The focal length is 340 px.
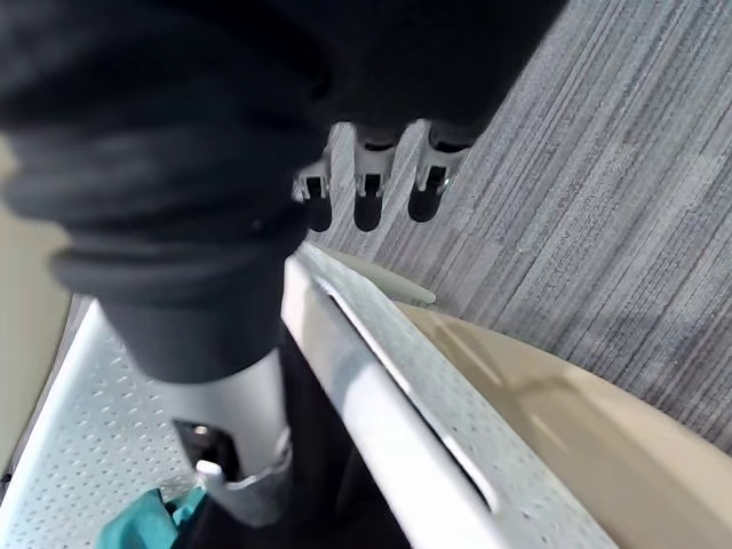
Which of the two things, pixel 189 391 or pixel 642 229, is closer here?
pixel 189 391

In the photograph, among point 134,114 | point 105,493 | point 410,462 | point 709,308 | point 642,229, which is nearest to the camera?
point 134,114

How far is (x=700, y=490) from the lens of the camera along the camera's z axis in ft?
0.626

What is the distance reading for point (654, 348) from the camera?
442 mm

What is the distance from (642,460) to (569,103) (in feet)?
1.970

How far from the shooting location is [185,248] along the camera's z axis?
51 mm

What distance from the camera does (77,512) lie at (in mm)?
207

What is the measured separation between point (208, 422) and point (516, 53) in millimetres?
91

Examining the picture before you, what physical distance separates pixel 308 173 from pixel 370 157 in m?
0.030

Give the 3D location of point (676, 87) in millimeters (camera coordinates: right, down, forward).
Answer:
(469, -293, 491)

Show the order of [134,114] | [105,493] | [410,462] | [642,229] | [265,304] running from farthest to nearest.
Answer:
[642,229] → [105,493] → [410,462] → [265,304] → [134,114]

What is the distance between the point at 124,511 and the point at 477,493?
0.252 meters

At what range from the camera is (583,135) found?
0.560 m

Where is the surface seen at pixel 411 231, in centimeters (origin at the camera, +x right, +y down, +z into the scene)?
(11.9, -12.2, 74.7)

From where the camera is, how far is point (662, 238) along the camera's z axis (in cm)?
46.5

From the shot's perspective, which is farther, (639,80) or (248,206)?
(639,80)

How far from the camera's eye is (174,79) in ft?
0.130

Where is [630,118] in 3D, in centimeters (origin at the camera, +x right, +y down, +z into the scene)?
(42.0, -25.9, 52.2)

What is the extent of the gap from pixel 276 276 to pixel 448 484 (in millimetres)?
66

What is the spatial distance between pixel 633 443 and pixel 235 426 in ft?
0.832

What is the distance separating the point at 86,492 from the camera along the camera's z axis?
0.663ft

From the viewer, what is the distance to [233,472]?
81 mm

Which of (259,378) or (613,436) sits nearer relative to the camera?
(259,378)
